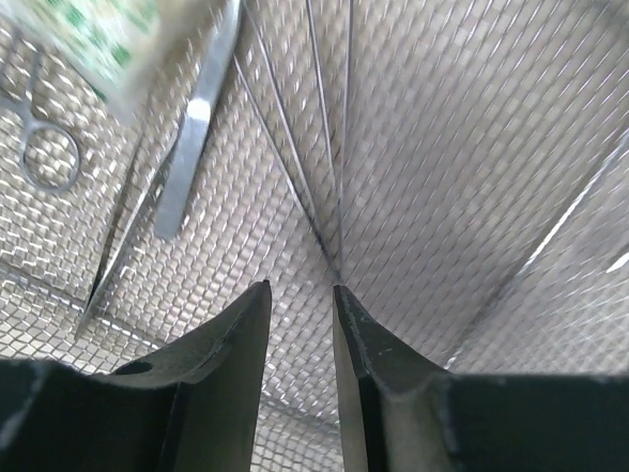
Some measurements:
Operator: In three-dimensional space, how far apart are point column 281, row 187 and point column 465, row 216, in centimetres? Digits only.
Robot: 7.6
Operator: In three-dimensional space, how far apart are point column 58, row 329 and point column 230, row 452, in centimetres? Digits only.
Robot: 15.3
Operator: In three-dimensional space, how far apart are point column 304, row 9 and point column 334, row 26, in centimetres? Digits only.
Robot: 1.2
